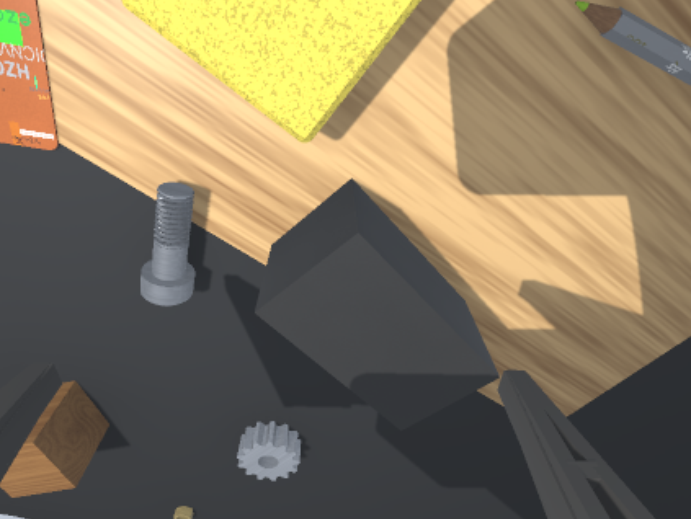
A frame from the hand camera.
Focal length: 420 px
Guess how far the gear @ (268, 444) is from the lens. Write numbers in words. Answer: Twenty centimetres.
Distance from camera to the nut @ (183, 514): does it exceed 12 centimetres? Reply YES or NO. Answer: YES.
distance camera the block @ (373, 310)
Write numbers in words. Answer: Twelve centimetres.
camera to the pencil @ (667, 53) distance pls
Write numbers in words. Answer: Twelve centimetres.
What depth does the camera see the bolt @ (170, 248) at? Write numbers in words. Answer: Fourteen centimetres.
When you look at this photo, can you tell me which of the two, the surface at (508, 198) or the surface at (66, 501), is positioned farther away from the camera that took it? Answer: The surface at (66, 501).
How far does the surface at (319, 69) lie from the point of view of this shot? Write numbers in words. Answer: Ten centimetres.
